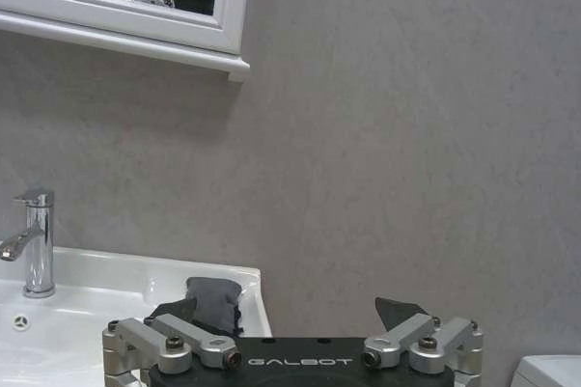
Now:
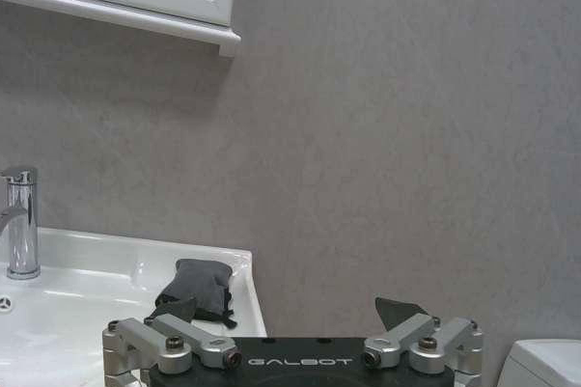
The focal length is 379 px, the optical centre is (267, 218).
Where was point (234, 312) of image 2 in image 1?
[243, 329]
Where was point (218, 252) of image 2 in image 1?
[227, 270]
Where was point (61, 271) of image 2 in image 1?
[75, 290]
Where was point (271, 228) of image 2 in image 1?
[279, 246]
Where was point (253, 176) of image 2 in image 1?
[261, 195]
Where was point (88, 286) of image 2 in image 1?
[101, 304]
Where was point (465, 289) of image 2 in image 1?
[471, 304]
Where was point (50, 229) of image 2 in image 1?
[65, 248]
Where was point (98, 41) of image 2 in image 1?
[113, 69]
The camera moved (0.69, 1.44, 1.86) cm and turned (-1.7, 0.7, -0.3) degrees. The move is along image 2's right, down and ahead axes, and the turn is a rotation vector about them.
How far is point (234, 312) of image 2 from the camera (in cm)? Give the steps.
Match in image 1: (243, 329)
Lens distortion: small
Corrected for the turn = (243, 329) rotated by (1.7, -0.7, 0.3) degrees = (238, 317)
Parallax in y = 317 - 312 = 5 px, too small to triangulate
Estimated depth ≈ 60.1 cm
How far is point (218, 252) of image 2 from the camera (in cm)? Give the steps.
Match in image 1: (227, 270)
Lens distortion: small
Corrected for the turn = (227, 270) rotated by (1.7, -0.7, 0.3) degrees = (222, 258)
Parallax in y = 258 - 252 = 6 px, too small to triangulate
Estimated depth ≈ 74.2 cm
